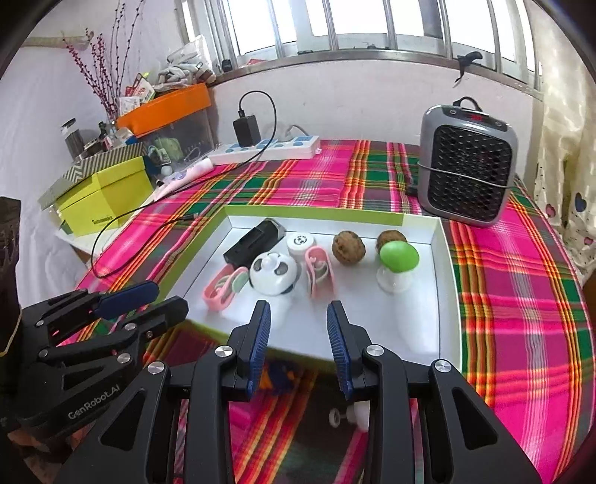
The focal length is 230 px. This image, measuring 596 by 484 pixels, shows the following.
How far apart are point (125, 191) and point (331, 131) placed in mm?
513

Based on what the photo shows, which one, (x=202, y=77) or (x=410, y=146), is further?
(x=202, y=77)

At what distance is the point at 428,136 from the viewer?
7.46 inches

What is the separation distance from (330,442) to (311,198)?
0.278 m

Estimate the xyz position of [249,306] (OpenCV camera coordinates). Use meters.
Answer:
(-0.042, 0.051, 0.195)

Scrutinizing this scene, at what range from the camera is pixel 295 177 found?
357mm

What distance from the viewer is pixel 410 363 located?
0.072m

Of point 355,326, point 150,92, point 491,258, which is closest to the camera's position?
point 355,326

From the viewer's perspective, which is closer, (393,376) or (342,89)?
(393,376)

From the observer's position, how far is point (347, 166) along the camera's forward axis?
0.369 metres

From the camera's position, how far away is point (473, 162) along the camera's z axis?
0.170m

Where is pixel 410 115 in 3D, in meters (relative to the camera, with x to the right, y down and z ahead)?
(0.272, -0.320, 0.428)

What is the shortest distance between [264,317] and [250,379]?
0.038 metres

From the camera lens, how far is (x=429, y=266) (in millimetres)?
191

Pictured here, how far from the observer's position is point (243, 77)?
1.592 ft

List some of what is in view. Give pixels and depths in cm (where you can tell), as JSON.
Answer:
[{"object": "plaid cloth", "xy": [522, 298]}, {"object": "white toy", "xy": [354, 413]}, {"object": "white tray", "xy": [445, 283], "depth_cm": 15.3}]

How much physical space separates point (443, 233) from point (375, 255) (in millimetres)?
70

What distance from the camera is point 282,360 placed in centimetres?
13.7
